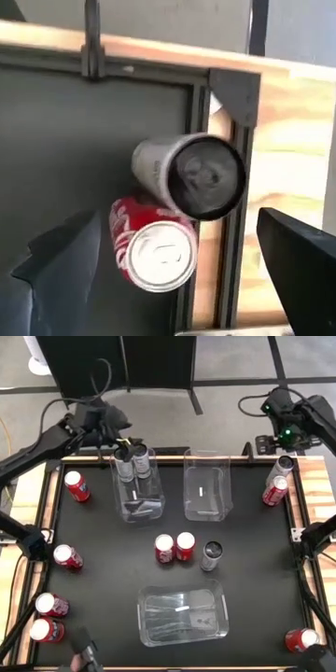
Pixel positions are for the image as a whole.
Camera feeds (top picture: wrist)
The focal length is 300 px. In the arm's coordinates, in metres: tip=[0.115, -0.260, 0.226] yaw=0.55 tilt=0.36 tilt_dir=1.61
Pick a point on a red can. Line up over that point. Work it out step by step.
Red can: at (155, 245)
Where the gripper would land: (121, 178)
Gap right in the image: about 0.014 m
Gap up in the image: about -0.040 m
Image right, in the arm's axes = (cos(yaw), sin(yaw)) = (cos(0.55), sin(0.55)) = (0.853, 0.523)
Image up, in the arm's axes = (-sin(yaw), cos(yaw)) = (-0.523, 0.853)
Move = gap right * image right + gap up * image up = 0.014 * (0.853, 0.523) + (-0.040) * (-0.523, 0.853) = (0.033, -0.027) m
Target = tip + move = (0.115, -0.260) + (0.033, -0.027) = (0.148, -0.287) m
Length of the move = sqrt(0.033^2 + (-0.027)^2) = 0.043 m
Lined up before moving (within 0.02 m)? 0.043 >= 0.02, so no
